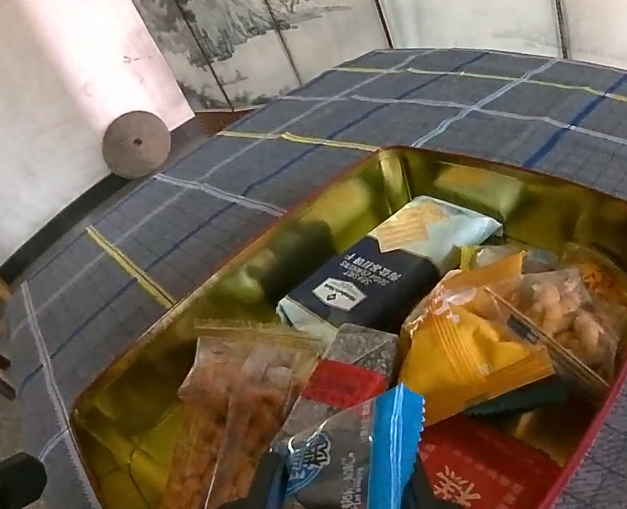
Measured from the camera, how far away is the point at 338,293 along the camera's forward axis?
0.221 metres

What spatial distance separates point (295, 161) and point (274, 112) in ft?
0.674

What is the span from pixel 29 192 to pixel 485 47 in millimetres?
2755

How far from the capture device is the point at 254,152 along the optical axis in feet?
1.597

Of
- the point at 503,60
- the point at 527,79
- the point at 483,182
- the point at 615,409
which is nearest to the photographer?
the point at 615,409

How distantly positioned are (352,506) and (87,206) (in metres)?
3.155

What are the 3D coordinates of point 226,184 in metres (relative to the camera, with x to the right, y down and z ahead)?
(-0.087, -0.073, 0.439)

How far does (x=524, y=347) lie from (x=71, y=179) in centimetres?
313.5

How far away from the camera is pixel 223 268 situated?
221 millimetres

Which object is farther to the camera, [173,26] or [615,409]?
[173,26]

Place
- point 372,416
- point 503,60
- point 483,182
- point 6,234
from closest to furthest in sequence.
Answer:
point 372,416 < point 483,182 < point 503,60 < point 6,234

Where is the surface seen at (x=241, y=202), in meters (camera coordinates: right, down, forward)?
(-0.064, -0.048, 0.394)

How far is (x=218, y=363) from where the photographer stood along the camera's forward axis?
6.86 inches

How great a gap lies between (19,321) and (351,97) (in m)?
0.466

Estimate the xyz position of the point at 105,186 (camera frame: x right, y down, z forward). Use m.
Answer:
(-1.431, -0.533, 2.830)

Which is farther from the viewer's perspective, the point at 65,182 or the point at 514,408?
the point at 65,182

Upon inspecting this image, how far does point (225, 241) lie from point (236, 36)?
1590 mm

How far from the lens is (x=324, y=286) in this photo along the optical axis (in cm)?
22.8

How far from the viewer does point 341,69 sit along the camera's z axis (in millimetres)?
680

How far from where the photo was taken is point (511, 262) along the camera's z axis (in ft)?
0.532

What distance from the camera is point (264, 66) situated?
1664 millimetres

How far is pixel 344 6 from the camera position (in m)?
1.208

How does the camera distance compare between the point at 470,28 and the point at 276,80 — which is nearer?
the point at 470,28
